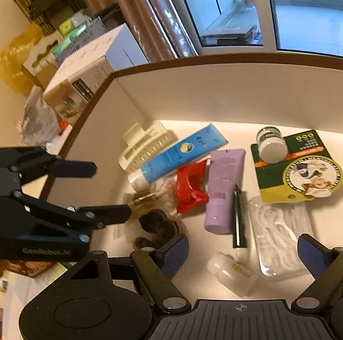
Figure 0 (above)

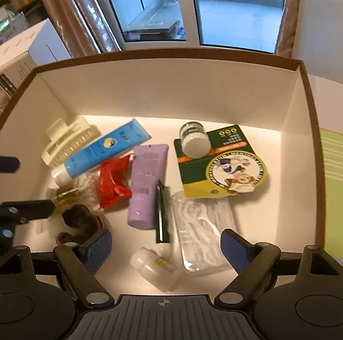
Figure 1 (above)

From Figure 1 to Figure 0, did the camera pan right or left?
left

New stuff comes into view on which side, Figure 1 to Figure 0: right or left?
left

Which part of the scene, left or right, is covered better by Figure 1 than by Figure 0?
right

